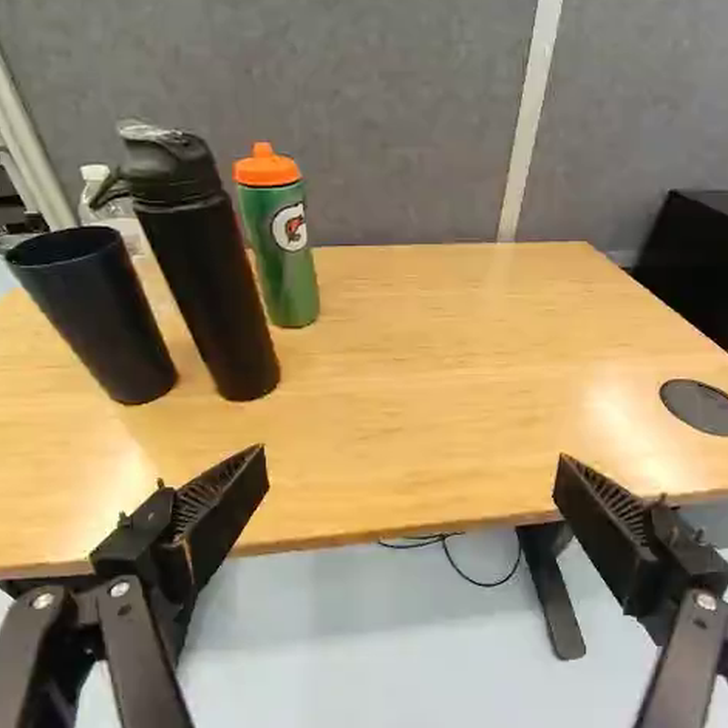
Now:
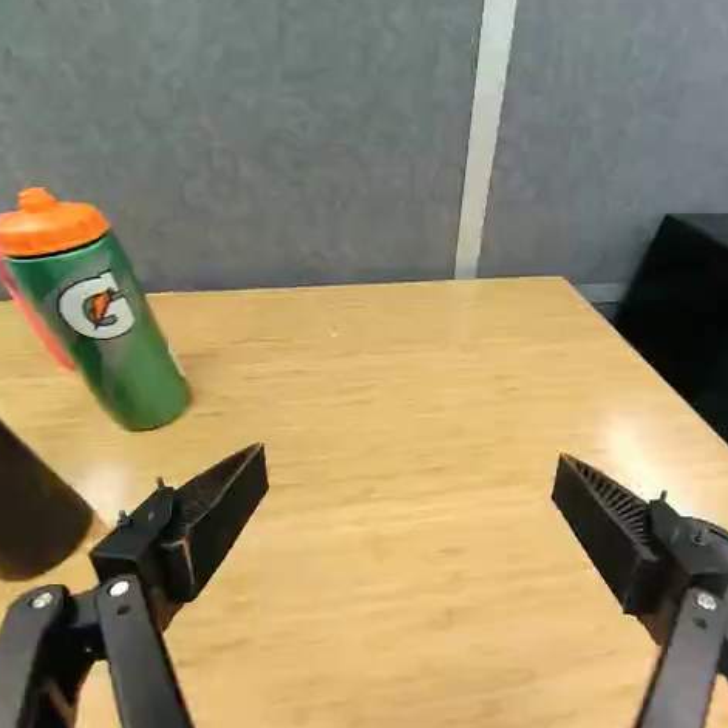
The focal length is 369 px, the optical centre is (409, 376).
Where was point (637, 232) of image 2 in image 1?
[647, 205]
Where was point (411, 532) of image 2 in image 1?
[496, 383]
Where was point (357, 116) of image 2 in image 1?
[432, 107]
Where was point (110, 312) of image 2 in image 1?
[298, 232]
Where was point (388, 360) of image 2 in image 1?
[457, 293]
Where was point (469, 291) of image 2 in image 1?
[507, 253]
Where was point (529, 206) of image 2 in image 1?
[560, 181]
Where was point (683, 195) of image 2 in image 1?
[687, 174]
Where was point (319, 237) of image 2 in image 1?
[392, 205]
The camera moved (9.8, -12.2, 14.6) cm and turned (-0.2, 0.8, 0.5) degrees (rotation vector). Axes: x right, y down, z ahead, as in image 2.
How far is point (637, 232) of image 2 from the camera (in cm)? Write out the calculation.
Same point in image 1: (647, 205)
Lens distortion: small
Corrected for the turn = (647, 205) rotated by (0.2, -0.8, -0.5) degrees = (639, 203)
Parallax in y = 203 - 232 = -29 px
Pixels from centre = 203 - 376 = -173 px
Depth = (focal length * move down - pixels from centre * move ahead) / parallax = (369 * (-12.2) - (-173) * 14.6) / (-29) = (-4501.8 - (-2525.8)) / (-29) = -1976 / (-29) = 68.1 cm
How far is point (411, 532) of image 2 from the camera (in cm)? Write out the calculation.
Same point in image 1: (496, 383)
Lens distortion: small
Corrected for the turn = (496, 383) rotated by (0.2, -0.8, -0.5) degrees = (491, 381)
Parallax in y = 381 - 532 = -151 px
Pixels from centre = 381 - 376 = 5 px
Depth = (focal length * move down - pixels from centre * move ahead) / parallax = (369 * (-12.2) - 5 * 14.6) / (-151) = (-4501.8 - 73) / (-151) = -4574.8 / (-151) = 30.3 cm
